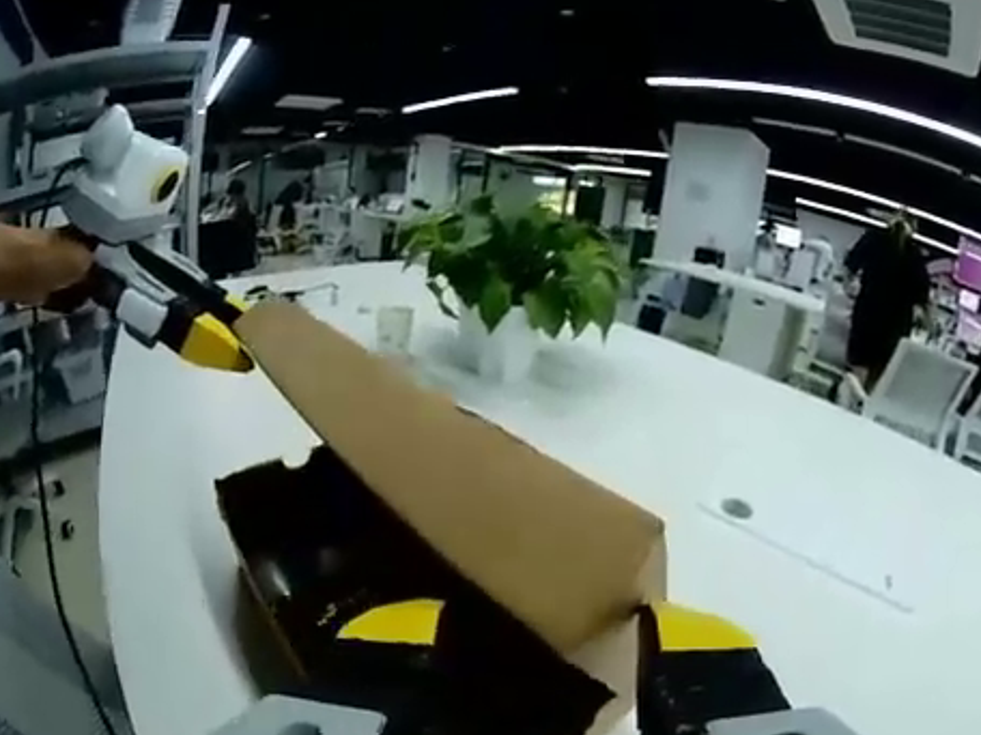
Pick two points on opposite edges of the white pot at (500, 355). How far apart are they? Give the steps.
Real size ~ 13.0 cm
Edge pixels: (461, 346), (539, 343)
Apparent size = sqrt((539 - 461)**2 + (346 - 343)**2) = 78 px
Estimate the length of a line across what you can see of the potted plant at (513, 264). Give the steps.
Real size ~ 23.5 cm
Edge pixels: (481, 198), (549, 337)
Apparent size = sqrt((549 - 481)**2 + (337 - 198)**2) = 155 px
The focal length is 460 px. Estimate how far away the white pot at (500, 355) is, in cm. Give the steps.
Distance from the camera = focal length * real size / apparent size = 460 * 13.0 / 78 = 76.7 cm
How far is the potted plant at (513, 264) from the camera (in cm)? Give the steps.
Distance from the camera = focal length * real size / apparent size = 460 * 23.5 / 155 = 69.7 cm
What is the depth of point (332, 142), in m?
5.36
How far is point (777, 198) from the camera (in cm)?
544.0
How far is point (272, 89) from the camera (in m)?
4.06
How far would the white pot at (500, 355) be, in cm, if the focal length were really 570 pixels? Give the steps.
Distance from the camera = focal length * real size / apparent size = 570 * 13.0 / 78 = 95.0 cm
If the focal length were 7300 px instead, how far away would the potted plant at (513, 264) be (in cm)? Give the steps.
Distance from the camera = focal length * real size / apparent size = 7300 * 23.5 / 155 = 1106.8 cm
